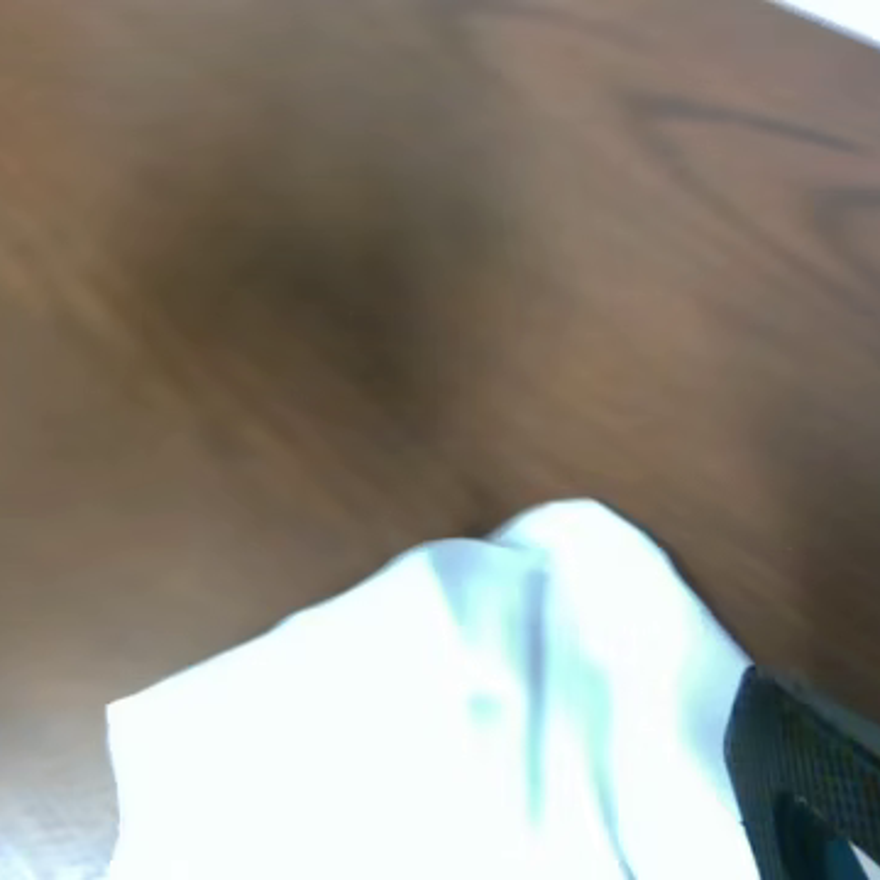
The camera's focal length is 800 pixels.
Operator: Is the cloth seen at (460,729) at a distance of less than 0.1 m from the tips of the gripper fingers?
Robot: No.
